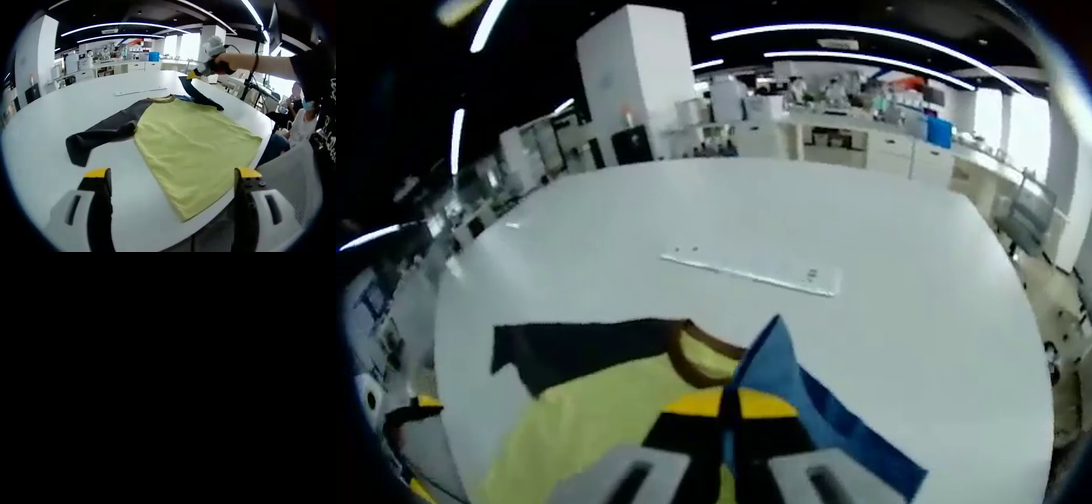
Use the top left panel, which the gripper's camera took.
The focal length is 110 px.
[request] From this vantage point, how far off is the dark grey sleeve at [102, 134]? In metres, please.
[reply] That's 0.248m.
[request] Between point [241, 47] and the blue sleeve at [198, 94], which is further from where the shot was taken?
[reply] Point [241, 47] is the more distant one.
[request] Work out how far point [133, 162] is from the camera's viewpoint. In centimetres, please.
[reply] 21.9cm.
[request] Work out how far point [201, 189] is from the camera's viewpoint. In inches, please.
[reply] It's roughly 7.2in from the lens.
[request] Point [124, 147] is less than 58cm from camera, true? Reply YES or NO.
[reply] YES
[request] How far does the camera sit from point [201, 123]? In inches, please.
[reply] I'd estimate 14.3in.
